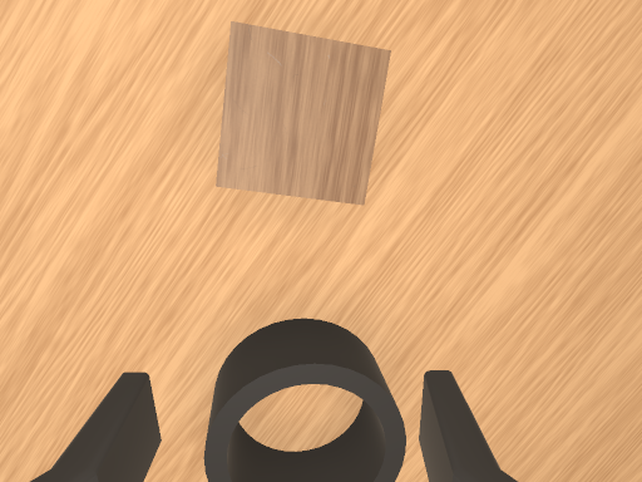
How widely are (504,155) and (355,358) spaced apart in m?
0.131

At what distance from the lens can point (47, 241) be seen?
0.736 feet

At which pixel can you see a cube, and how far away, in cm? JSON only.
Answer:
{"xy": [300, 114], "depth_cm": 16.8}

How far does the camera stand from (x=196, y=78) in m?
0.214

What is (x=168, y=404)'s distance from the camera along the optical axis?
256 mm

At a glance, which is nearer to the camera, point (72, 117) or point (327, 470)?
point (72, 117)

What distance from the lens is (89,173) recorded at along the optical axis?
0.718 ft

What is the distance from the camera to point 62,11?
7.87 inches

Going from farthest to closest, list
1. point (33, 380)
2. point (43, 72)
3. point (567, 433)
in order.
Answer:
point (567, 433) → point (33, 380) → point (43, 72)

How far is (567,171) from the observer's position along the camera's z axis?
250mm

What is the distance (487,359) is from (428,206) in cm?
10.3

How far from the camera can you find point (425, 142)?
235 millimetres

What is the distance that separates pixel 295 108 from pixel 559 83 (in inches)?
6.00

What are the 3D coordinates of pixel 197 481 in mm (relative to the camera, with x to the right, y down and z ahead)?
(-73, 142, 271)

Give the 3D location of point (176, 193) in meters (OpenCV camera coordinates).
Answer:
(-0.071, -0.023, 0.226)

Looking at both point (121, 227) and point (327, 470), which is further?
point (327, 470)

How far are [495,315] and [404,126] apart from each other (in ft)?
0.403

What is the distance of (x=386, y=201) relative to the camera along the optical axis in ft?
0.791
